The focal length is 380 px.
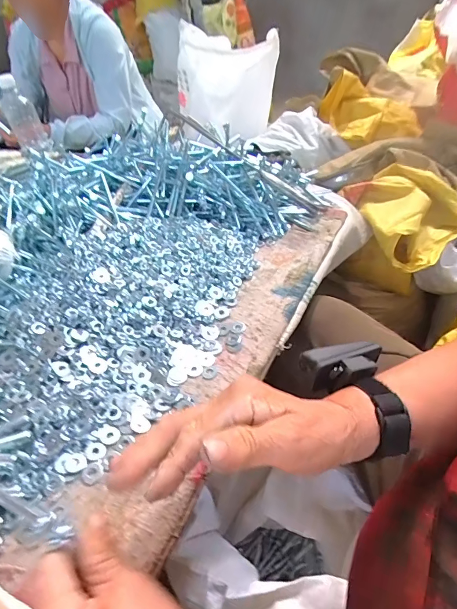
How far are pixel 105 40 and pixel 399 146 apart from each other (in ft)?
2.695

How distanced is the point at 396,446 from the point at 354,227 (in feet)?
1.533

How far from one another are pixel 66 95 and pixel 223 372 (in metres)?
1.141

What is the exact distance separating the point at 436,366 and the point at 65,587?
0.306 m

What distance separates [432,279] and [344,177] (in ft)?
0.871

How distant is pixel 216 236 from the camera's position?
1.916ft

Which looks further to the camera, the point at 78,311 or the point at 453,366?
the point at 78,311

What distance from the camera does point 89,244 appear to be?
1.690 ft

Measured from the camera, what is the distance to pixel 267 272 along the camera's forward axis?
561mm

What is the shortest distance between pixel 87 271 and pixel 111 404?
18.1cm

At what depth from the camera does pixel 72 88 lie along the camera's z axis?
1145mm

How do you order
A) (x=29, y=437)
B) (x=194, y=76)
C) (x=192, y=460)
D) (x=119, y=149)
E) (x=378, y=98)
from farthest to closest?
(x=194, y=76) → (x=378, y=98) → (x=119, y=149) → (x=29, y=437) → (x=192, y=460)

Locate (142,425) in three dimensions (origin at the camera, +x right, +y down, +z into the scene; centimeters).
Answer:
(-8.8, 12.3, 39.0)

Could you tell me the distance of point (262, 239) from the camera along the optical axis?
621 mm

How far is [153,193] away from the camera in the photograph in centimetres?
63.4

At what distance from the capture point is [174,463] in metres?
0.233

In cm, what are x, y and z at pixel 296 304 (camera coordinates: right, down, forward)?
(8.9, 0.0, 50.2)

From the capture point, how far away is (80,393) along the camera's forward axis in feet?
1.318

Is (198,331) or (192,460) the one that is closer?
(192,460)

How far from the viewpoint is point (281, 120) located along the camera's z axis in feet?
3.630

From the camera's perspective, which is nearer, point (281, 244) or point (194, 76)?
point (281, 244)

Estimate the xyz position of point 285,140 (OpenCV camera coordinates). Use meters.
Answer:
(0.153, -0.443, 1.029)

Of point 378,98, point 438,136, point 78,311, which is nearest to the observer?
point 78,311
